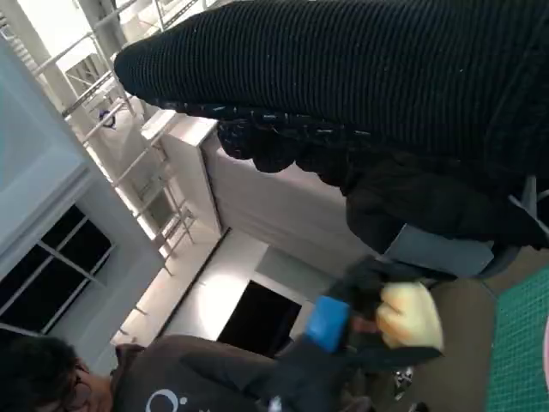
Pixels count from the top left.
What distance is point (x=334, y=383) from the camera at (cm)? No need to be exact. ~29 cm
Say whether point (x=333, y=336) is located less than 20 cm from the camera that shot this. no
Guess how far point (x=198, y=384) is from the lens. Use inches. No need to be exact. ~25 in
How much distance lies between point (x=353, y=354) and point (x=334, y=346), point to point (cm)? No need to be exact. ~2 cm
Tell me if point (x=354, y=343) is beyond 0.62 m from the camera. no
